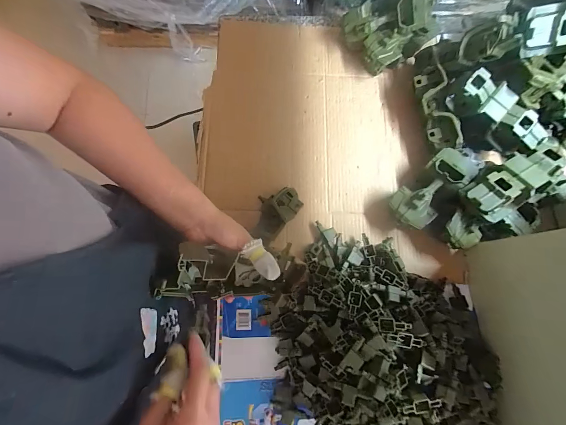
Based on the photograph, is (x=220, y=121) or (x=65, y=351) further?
(x=220, y=121)

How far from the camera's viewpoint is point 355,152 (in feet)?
1.92

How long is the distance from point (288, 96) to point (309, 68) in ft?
0.27

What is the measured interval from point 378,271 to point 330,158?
0.25 metres

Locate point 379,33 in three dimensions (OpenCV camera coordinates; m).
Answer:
(0.204, -0.376, 0.582)

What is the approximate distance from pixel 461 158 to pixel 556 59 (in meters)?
0.23

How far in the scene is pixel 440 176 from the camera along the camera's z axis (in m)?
0.51

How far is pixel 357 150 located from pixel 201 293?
16.90 inches

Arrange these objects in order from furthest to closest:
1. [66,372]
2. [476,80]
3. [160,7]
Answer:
[160,7] > [476,80] > [66,372]

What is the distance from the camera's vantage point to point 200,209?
1.054ft

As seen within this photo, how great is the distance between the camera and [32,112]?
24.2 cm

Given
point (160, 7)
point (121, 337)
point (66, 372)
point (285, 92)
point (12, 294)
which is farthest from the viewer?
point (160, 7)

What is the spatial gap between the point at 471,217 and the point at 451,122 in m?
0.18

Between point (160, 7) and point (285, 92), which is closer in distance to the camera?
point (285, 92)

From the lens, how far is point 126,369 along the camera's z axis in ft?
0.74

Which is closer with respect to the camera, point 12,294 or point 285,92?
point 12,294

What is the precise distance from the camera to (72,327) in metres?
0.18

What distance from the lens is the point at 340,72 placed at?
62.8 cm

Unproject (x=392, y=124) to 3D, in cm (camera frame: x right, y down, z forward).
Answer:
(23.9, -19.1, 60.1)

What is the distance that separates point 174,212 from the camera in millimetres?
317

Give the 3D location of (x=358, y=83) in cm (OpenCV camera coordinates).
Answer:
(17.0, -29.0, 62.1)

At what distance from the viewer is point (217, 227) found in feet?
1.05

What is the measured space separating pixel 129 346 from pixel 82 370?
0.05 m
